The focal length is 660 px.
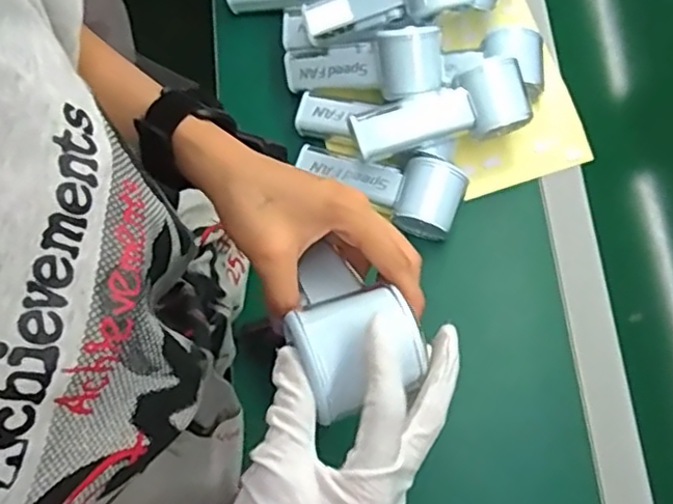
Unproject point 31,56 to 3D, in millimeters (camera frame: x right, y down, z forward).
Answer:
(-117, -76, 264)

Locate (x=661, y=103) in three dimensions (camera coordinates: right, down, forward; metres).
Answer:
(0.449, -0.206, 0.871)

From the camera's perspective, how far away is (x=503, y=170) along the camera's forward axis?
623 millimetres

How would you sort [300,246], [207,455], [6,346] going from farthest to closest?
[207,455] > [300,246] > [6,346]

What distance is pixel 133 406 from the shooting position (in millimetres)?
292

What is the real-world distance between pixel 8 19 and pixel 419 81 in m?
0.373

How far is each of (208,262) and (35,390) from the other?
0.852ft

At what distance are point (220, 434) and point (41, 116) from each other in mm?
326

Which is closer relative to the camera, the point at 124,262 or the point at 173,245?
the point at 124,262

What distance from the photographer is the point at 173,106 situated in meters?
0.363

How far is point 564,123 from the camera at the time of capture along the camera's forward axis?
61.1 centimetres

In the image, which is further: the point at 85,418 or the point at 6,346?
the point at 85,418

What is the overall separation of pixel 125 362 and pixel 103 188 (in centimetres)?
7.1

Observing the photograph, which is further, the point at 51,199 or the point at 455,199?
the point at 455,199

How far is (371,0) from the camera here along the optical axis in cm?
57.9

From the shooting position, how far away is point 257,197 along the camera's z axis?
13.17 inches

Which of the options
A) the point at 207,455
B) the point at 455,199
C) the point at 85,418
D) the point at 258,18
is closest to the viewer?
the point at 85,418

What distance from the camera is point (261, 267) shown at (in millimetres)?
331

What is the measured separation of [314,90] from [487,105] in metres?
0.170

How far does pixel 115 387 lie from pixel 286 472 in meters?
0.079

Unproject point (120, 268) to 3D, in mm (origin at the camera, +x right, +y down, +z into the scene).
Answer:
(-85, 6, 274)

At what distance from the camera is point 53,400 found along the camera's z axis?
0.251 meters

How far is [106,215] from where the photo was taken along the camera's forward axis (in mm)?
273
